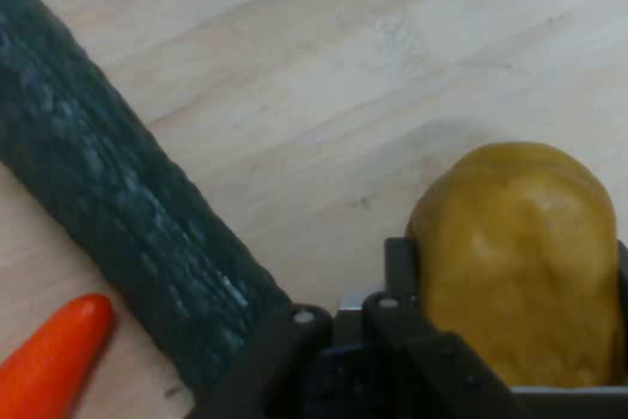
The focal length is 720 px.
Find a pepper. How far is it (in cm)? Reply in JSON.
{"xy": [514, 231], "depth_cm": 15.0}
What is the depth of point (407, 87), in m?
0.232
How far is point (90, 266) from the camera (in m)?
0.230
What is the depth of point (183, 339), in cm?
19.0
